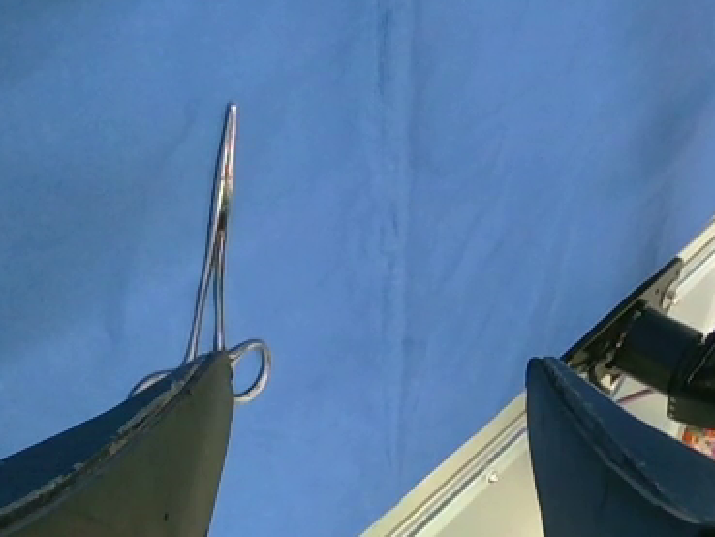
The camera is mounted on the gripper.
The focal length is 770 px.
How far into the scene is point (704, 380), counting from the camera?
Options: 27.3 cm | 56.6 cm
56.6 cm
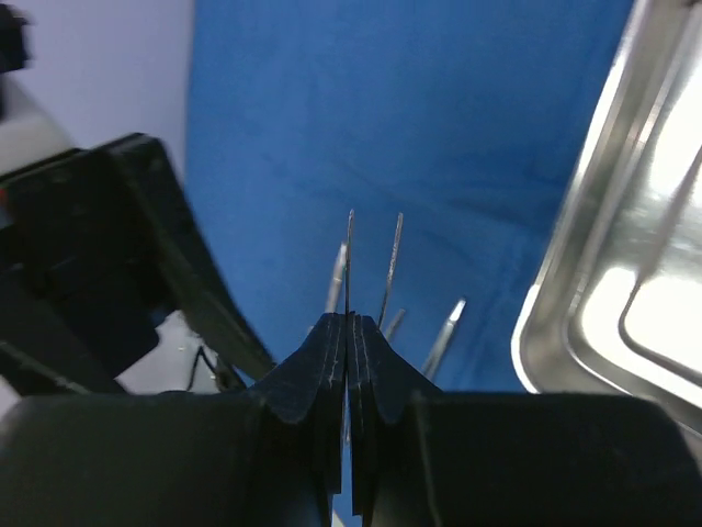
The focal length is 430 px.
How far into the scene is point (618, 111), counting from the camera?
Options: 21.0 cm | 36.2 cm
21.0 cm
